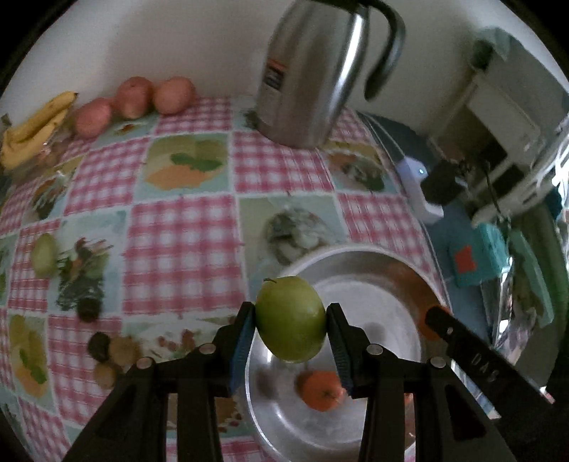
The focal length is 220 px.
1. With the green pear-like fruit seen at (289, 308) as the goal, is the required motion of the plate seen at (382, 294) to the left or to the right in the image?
Left
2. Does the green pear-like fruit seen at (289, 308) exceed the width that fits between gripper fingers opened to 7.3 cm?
Nope
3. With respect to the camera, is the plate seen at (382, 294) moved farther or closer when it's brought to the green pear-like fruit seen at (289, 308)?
Closer
